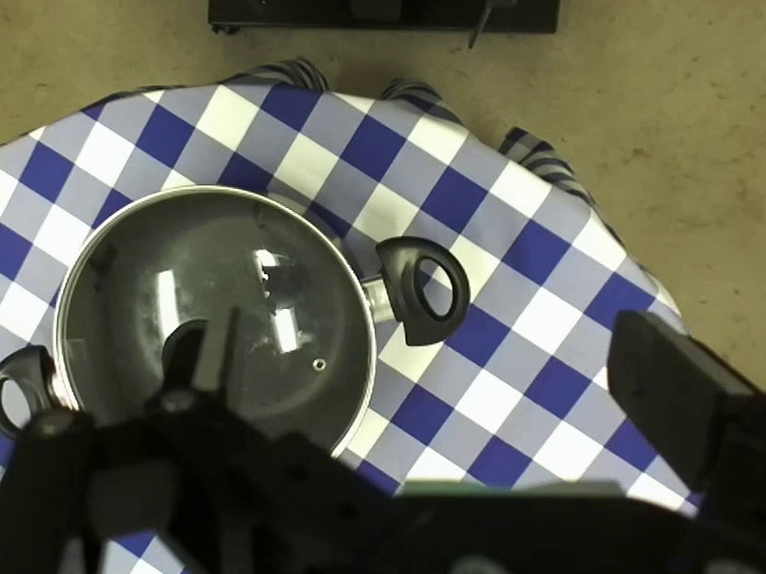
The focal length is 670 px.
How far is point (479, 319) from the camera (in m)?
0.580
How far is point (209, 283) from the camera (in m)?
0.616
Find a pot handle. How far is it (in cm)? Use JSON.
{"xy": [403, 250], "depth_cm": 47.4}
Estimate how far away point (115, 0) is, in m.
1.333
